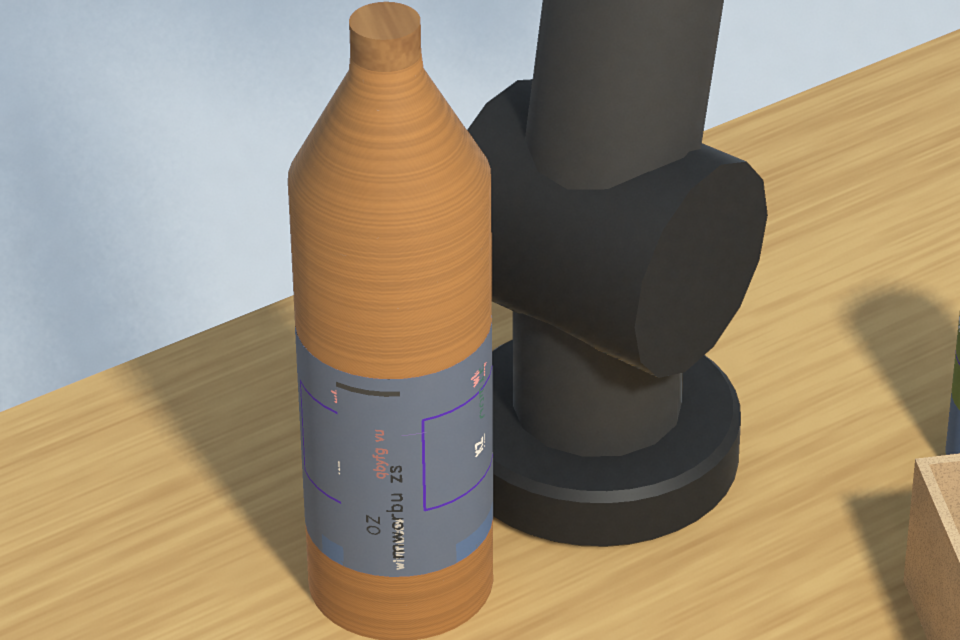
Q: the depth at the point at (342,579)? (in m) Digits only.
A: 1.50
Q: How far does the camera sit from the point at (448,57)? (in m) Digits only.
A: 3.13
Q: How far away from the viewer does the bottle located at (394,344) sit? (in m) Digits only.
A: 1.40
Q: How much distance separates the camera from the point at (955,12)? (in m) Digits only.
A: 3.19
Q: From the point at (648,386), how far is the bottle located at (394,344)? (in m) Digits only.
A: 0.18
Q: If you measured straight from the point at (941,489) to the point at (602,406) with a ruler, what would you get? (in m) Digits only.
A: 0.16
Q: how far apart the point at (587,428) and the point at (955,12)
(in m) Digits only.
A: 1.72
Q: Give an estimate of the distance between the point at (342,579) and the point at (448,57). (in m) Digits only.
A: 1.67
